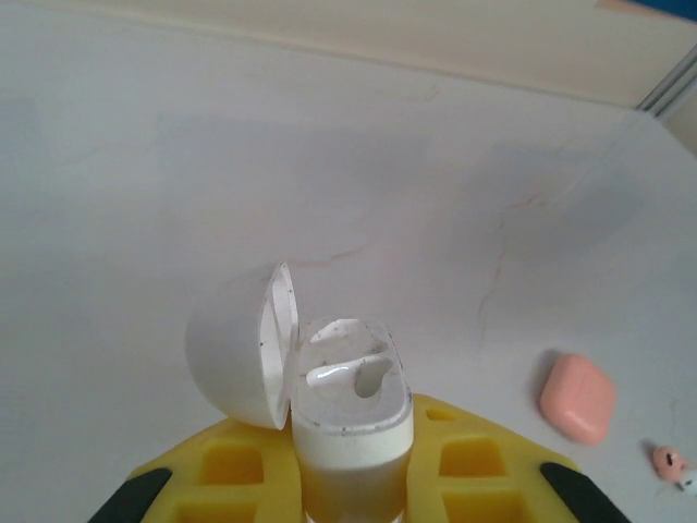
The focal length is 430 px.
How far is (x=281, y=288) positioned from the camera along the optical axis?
3.34 inches

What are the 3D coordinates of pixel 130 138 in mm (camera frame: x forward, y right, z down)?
(317, -163, -91)

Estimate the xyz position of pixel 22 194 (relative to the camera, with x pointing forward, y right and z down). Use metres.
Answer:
(0.262, -0.202, -0.041)

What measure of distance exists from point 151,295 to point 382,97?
0.334 m

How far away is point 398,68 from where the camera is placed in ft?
1.713

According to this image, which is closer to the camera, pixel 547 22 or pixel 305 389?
pixel 305 389

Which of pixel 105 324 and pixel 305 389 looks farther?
pixel 105 324

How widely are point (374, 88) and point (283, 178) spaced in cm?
19.8

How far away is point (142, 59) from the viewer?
1.240ft

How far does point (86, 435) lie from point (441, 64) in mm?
573

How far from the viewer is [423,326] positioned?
11.75 inches

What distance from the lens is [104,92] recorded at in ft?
1.111

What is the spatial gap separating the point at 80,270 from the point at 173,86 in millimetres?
201

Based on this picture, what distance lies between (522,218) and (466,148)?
3.97 inches

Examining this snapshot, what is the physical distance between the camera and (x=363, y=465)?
62mm

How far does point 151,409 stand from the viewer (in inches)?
8.40

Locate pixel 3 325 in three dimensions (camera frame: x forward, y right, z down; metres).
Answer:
(0.215, -0.175, 0.033)

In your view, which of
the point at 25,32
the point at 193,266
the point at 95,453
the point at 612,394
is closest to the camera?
the point at 95,453

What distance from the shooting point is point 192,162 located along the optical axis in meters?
0.322

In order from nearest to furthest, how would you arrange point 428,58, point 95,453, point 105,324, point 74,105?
point 95,453 → point 105,324 → point 74,105 → point 428,58

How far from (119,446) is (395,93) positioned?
42.9cm

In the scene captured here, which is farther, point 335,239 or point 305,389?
point 335,239

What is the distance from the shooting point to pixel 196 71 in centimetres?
39.2
